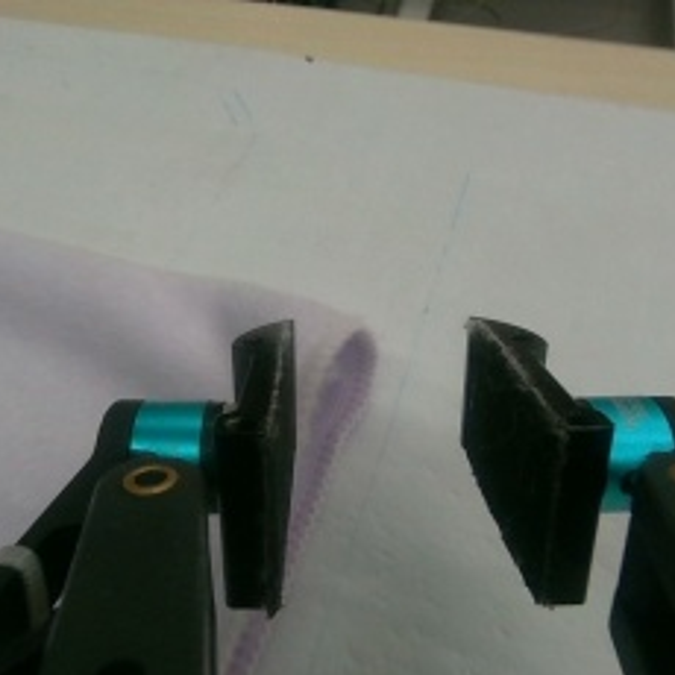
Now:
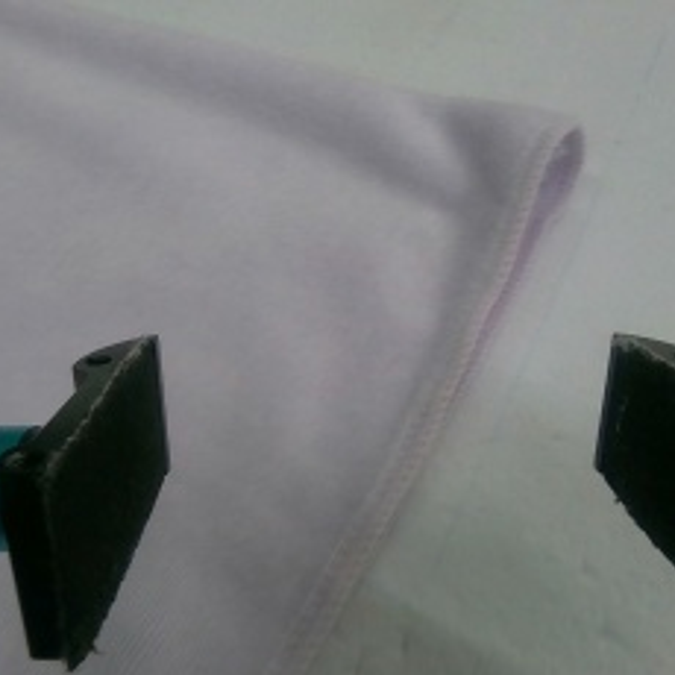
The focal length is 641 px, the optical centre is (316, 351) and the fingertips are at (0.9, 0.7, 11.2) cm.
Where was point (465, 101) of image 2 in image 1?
[237, 287]
